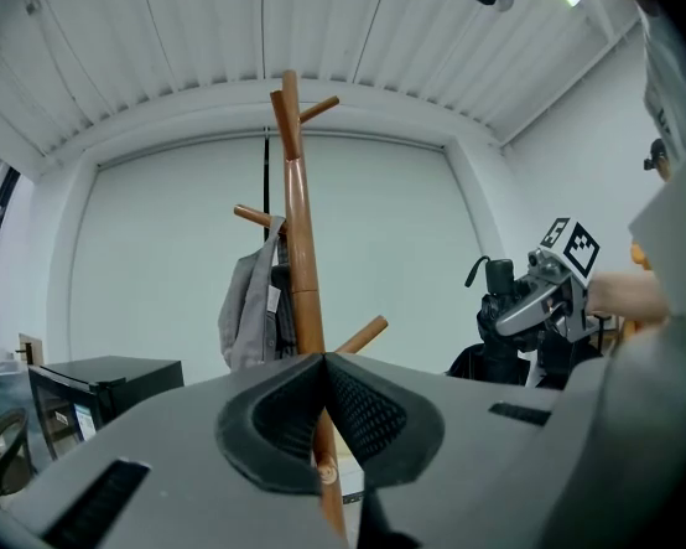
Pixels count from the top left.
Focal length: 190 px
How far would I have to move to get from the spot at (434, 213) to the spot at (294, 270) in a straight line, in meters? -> about 1.459 meters
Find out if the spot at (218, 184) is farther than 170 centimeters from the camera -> no
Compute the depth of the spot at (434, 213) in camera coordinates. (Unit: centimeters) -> about 135.6 centimeters
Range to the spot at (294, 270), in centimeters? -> about 20.9 centimeters
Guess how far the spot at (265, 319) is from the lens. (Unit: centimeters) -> about 15.8 centimeters
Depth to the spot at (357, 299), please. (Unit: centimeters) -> about 110.3 centimeters
